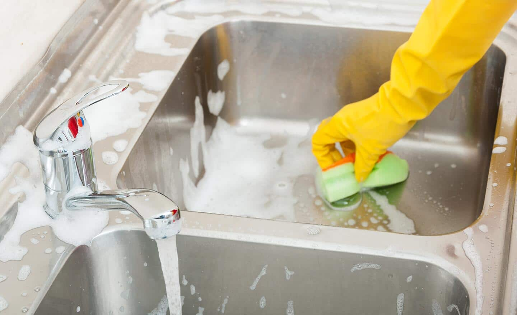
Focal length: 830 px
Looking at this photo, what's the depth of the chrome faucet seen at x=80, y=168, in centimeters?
80 centimeters

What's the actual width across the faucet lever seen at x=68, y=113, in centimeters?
4 centimeters

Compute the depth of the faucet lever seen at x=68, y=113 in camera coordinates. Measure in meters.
0.76 meters

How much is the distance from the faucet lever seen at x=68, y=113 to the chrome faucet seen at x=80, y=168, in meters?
0.07 meters

